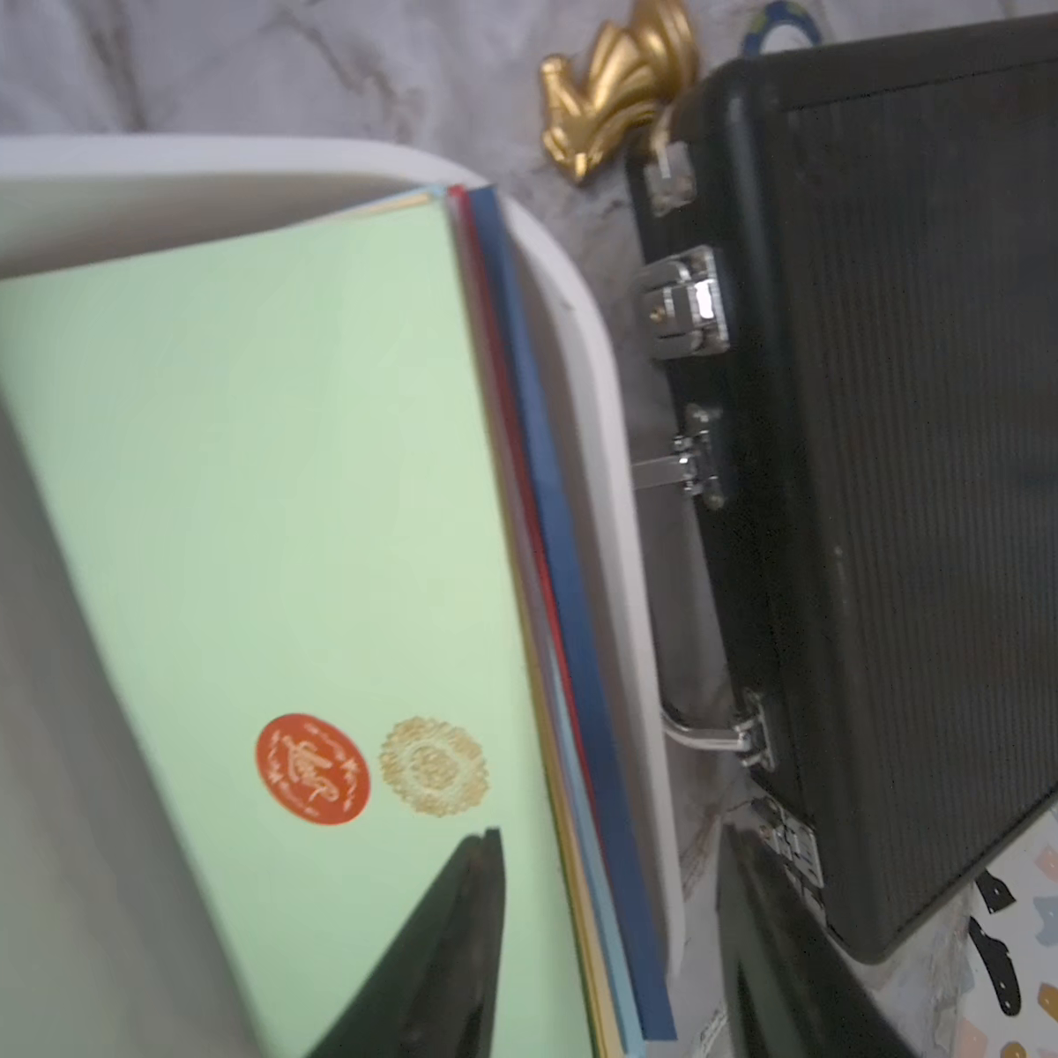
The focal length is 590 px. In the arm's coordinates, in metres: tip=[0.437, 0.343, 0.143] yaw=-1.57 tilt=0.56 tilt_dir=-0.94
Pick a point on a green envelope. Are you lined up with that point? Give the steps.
Green envelope: pixel (239, 387)
Going straight down, the gripper lands at: (526, 737)
Error right in the picture ≈ -0.052 m
Error up in the picture ≈ 0.071 m
Picture right, in the arm's axes = (cos(yaw), sin(yaw)) = (cos(-1.57), sin(-1.57)) = (0.001, -1.000)
Picture up, in the arm's axes = (-sin(yaw), cos(yaw)) = (1.000, 0.001)
Move = error right · picture right + error up · picture up = -0.052 · (0.001, -1.000) + 0.071 · (1.000, 0.001) = (0.071, 0.052) m
Target = tip + move = (0.437, 0.343) + (0.071, 0.052) = (0.508, 0.395) m
Length of the move = √(0.071² + 0.052²) = 0.088 m
Lined up (within 0.02 m)? 0.088 ≥ 0.02, so no
